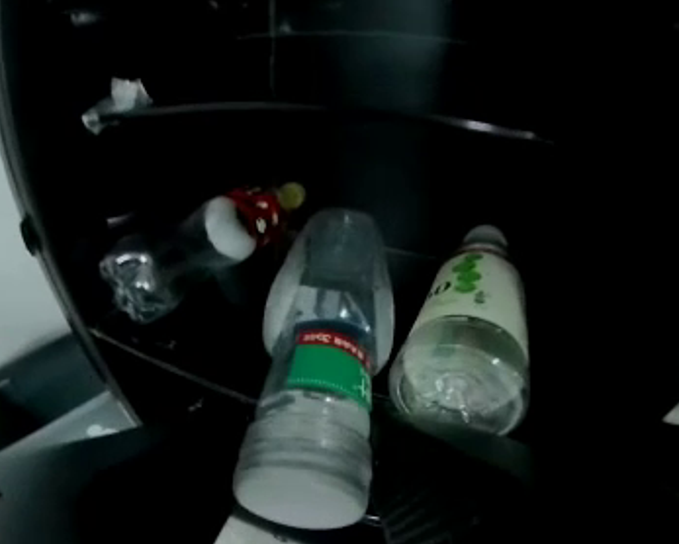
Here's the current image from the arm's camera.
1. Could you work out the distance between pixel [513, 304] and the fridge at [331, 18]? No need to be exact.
approx. 35 cm
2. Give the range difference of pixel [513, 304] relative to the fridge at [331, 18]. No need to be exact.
approx. -12 cm
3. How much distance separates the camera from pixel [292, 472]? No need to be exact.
approx. 6 cm
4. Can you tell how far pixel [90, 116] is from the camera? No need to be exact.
approx. 15 cm
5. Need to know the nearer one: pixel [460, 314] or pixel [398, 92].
pixel [460, 314]
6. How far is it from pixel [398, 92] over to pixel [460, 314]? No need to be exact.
approx. 27 cm
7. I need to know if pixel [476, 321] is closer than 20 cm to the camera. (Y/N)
Y
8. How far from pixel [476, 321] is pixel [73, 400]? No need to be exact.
approx. 65 cm
